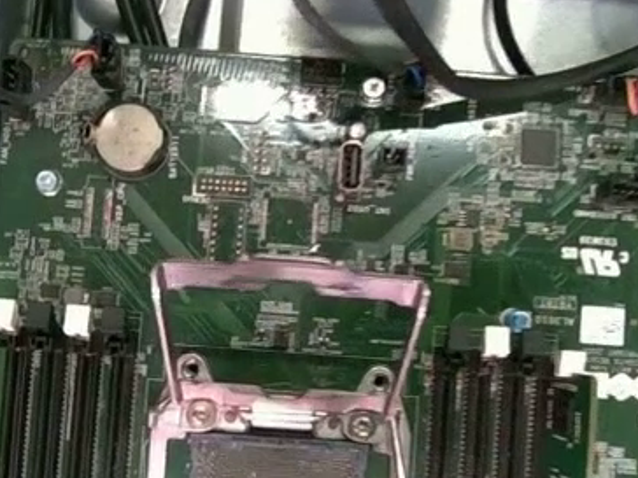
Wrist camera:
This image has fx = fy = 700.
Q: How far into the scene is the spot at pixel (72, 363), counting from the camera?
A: That's 0.197 meters.
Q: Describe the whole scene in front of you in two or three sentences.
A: A green circuit board covered in small components fills most of the view, with a coin cell battery at the upper left. A metal frame with a pinkish sheen stands open near the bottom centre, between two banks of dark memory slots with black and white latches. Black cables run over a bare metal surface along the top edge.
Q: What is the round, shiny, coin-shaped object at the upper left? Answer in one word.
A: Battery
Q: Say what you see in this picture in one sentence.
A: A green computer motherboard is seen from above, with a raised metal frame around the processor area, memory slots on both sides and black cables across the top.
